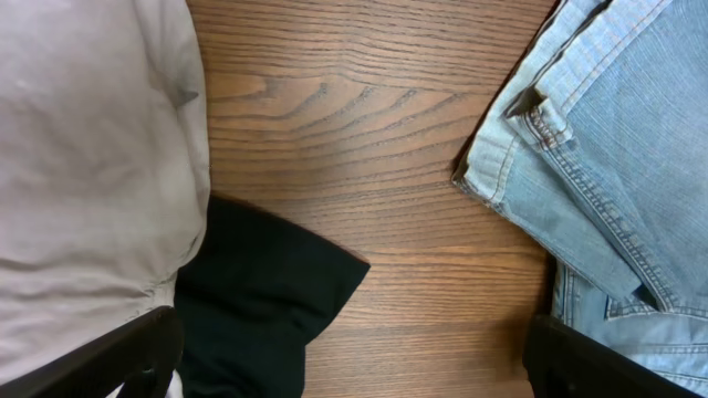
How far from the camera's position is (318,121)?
24.6 centimetres

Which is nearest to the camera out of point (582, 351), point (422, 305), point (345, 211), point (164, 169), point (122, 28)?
point (582, 351)

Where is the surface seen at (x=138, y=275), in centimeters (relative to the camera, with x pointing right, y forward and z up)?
(-13.4, 22.0, -4.7)

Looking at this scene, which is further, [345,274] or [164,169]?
[345,274]

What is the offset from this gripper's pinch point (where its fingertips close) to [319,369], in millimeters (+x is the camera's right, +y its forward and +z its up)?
(-30, 209, -111)

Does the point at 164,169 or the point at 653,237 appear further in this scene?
the point at 653,237

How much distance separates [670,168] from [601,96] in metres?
0.103

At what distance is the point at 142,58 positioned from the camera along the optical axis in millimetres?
181

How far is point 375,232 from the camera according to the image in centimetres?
27.7

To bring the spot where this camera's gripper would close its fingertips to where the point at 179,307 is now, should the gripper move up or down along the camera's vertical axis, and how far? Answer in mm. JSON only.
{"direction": "down", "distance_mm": 42}

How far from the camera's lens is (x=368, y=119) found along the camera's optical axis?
0.252 metres

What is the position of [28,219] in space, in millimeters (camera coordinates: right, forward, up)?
(-168, 183, -10)

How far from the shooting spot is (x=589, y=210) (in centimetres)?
28.1

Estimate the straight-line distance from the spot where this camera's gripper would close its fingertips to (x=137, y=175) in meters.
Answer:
0.159

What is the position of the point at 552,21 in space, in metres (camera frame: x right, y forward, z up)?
(0.142, 0.255, 0.128)

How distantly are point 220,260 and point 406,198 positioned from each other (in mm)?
143

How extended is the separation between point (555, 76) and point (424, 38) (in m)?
0.106

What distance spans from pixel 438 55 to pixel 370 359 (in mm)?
251

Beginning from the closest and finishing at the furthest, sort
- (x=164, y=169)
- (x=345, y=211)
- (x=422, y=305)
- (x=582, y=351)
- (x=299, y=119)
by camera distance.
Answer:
1. (x=582, y=351)
2. (x=164, y=169)
3. (x=299, y=119)
4. (x=345, y=211)
5. (x=422, y=305)

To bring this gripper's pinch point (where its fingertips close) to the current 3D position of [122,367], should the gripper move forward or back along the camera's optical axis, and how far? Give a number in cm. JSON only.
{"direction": "back", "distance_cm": 2.3}

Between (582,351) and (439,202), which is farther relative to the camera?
(439,202)

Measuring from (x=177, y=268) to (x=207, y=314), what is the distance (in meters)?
0.046

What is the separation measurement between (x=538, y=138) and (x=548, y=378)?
218 millimetres

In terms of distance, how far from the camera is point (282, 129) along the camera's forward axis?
0.798 feet

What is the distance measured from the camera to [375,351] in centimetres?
30.9

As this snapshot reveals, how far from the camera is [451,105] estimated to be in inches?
10.22

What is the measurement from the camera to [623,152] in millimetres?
296
